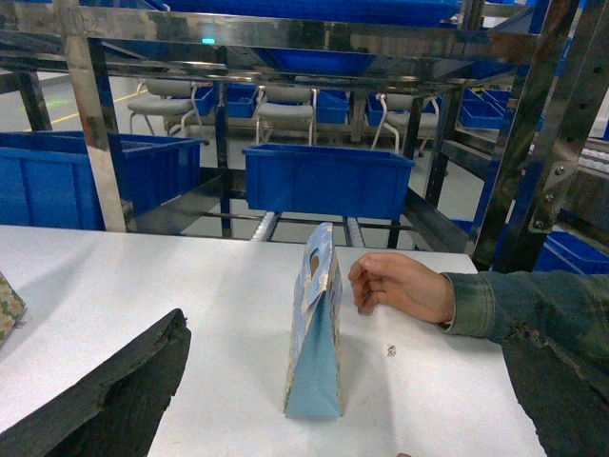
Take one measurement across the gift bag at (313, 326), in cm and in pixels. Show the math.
True size ≈ 17.5 cm
Opposite edges: (313, 232), (313, 415)
Size in the image = 415 − 232 = 183 px
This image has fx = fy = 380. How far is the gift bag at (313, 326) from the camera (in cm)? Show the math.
Depth = focal length × true size / size in the image = 380 × 17.5 / 183 = 36.3 cm
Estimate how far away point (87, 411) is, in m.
0.065
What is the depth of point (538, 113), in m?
0.541
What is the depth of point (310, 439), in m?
0.344
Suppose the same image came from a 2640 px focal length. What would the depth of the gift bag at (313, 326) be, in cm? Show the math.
Depth = focal length × true size / size in the image = 2640 × 17.5 / 183 = 252.5 cm
